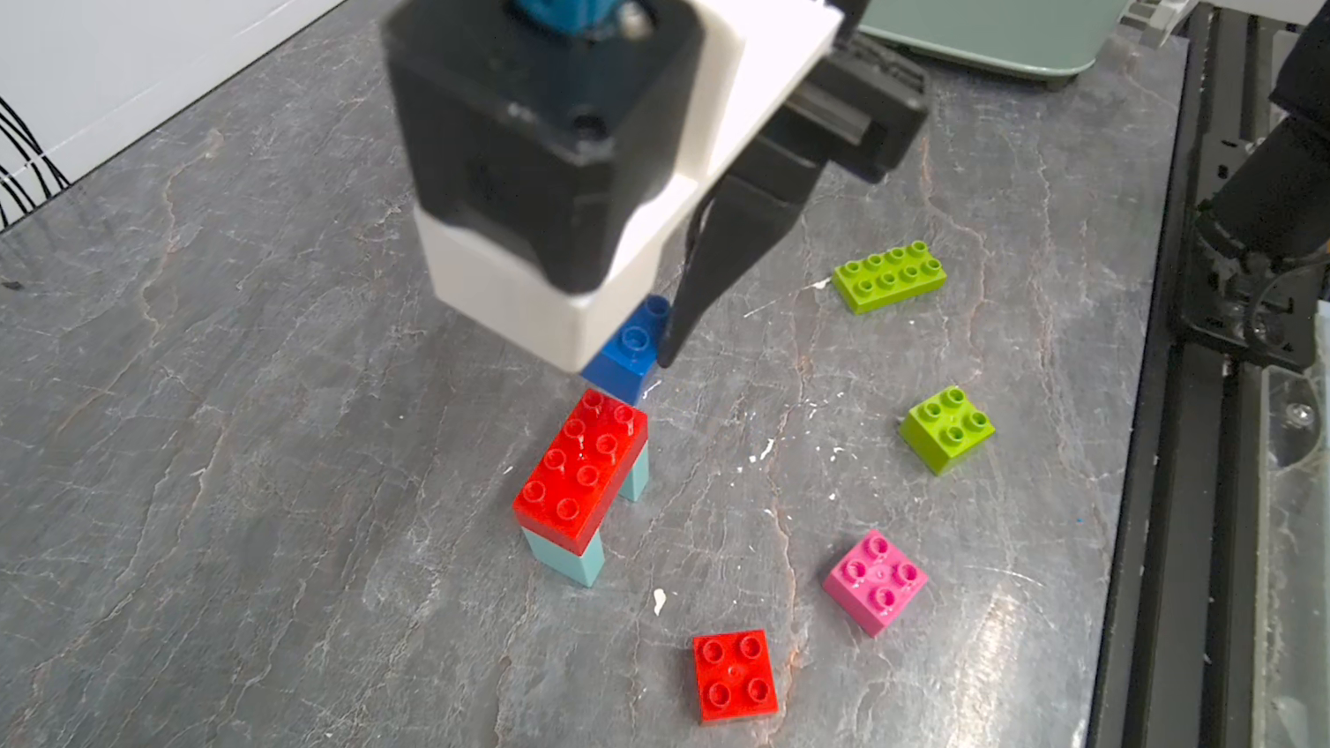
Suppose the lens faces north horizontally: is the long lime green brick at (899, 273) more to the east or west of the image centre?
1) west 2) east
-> 2
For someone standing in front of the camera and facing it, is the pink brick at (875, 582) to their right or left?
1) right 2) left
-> 2
